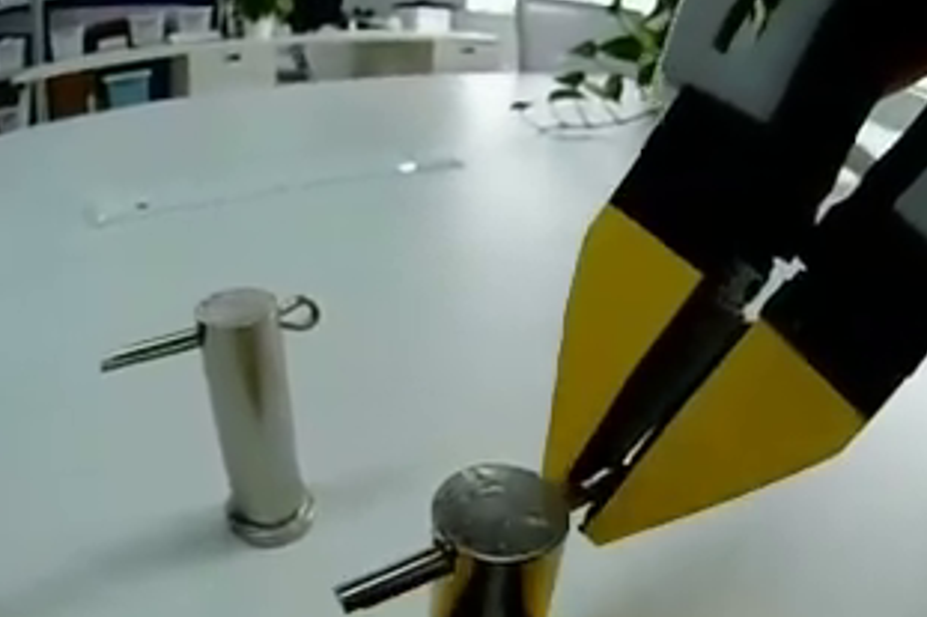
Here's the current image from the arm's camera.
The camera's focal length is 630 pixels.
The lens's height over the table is 0.13 m.
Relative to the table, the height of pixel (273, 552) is 0.00 m.
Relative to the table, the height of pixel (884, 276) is 0.10 m.
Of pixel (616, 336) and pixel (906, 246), pixel (616, 336) is lower.
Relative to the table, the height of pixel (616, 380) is 0.08 m.
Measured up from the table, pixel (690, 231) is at 0.10 m.
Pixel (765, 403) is 0.08 m above the table.
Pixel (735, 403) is 0.08 m above the table.
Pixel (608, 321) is 0.08 m above the table.
